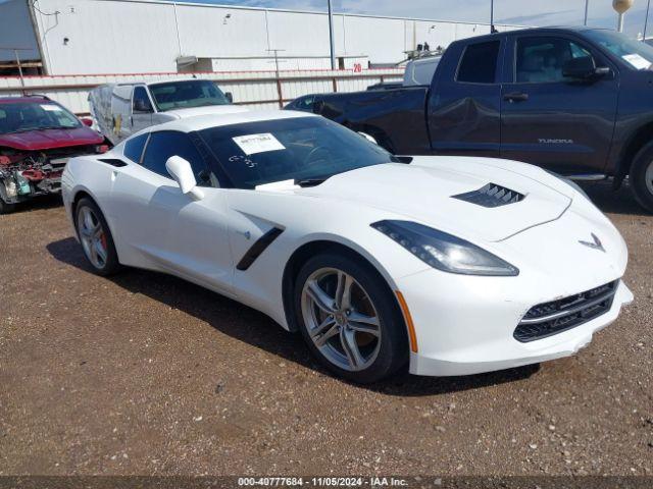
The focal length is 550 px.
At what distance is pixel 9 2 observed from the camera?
2997 cm

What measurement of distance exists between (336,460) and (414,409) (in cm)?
49

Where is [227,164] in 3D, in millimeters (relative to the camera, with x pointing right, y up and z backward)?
(-631, 508, -3479)

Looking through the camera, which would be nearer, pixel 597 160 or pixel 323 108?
pixel 597 160

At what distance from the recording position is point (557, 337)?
247 centimetres

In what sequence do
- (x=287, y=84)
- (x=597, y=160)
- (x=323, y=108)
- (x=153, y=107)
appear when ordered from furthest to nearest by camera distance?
1. (x=287, y=84)
2. (x=153, y=107)
3. (x=323, y=108)
4. (x=597, y=160)

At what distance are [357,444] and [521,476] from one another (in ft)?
2.19

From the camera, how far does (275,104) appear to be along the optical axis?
19.0m

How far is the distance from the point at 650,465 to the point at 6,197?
8213mm

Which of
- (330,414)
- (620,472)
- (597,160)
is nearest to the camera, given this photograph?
(620,472)

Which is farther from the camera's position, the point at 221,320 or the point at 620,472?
the point at 221,320

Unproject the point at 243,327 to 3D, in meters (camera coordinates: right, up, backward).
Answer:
(-0.54, -0.54, -3.55)

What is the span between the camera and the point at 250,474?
88.1 inches

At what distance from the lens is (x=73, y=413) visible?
278cm

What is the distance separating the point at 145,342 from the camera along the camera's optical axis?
11.4ft

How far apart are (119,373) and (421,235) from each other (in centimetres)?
189

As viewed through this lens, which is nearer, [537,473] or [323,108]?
[537,473]

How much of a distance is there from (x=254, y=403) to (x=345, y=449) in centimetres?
59

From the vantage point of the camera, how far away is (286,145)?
3.68 metres

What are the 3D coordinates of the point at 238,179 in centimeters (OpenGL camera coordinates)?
(-54, 40, -338)

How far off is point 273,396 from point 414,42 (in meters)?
54.2

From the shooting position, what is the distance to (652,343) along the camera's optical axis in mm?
2971

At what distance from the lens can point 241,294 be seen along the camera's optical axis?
129 inches
